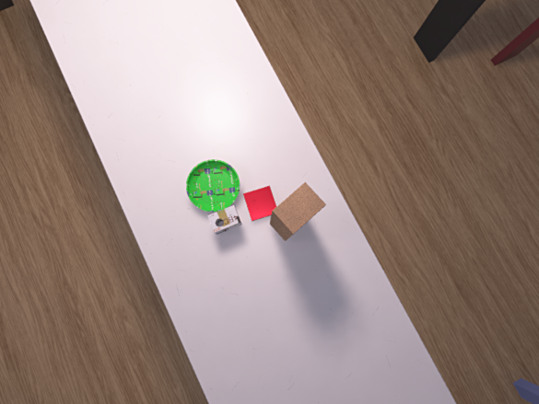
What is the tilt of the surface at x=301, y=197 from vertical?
Around 90 degrees
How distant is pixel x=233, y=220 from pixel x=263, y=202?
Around 10 centimeters
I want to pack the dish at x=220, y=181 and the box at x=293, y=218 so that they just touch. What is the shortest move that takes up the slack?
Around 10 centimeters
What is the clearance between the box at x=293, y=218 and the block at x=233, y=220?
Around 7 centimeters
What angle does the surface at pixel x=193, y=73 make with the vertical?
Around 90 degrees
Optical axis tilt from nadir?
Around 11 degrees
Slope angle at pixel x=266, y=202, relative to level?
Around 0 degrees
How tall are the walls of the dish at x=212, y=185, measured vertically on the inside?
Around 2 centimeters
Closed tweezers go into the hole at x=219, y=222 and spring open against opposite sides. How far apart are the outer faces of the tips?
Around 2 centimeters
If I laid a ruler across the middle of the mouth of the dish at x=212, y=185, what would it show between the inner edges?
Around 13 centimeters
